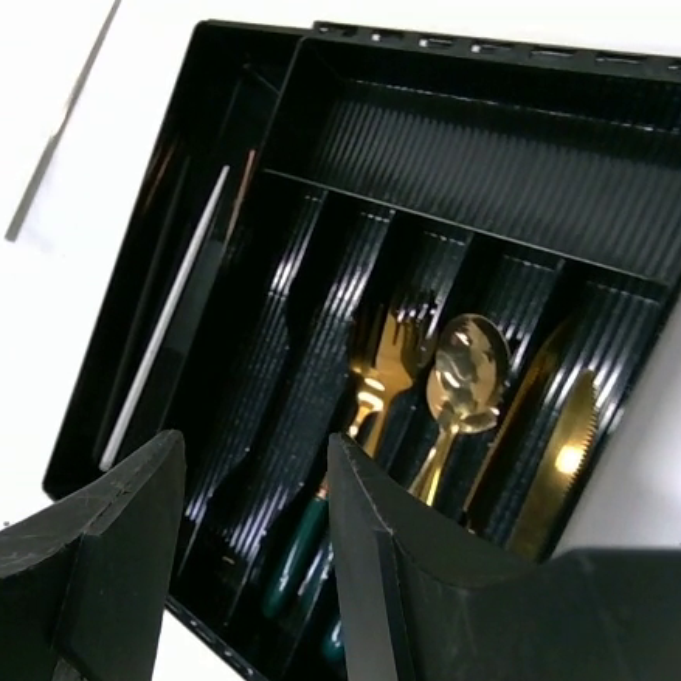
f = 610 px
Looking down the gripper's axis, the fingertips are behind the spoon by 0.092 m.
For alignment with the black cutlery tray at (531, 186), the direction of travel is right.
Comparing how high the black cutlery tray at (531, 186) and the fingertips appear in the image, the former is higher.
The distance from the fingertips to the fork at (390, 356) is 0.171 m.
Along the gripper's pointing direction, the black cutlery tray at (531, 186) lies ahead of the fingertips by 0.179 m.
